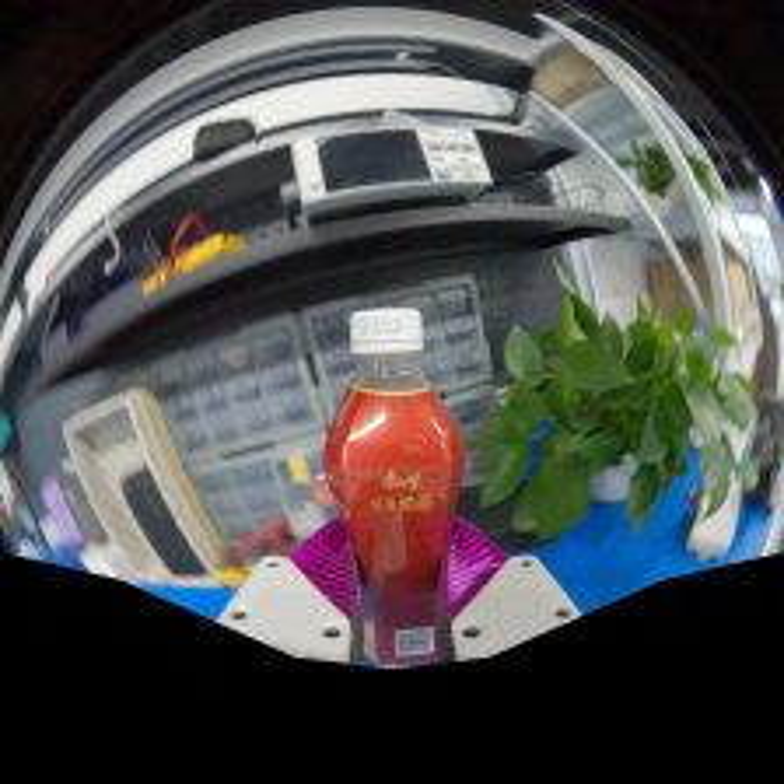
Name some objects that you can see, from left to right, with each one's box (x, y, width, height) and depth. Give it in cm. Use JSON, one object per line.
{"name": "black shelf", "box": [0, 112, 578, 270], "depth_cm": 40.0}
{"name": "black shelf", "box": [28, 203, 602, 189], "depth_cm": 30.6}

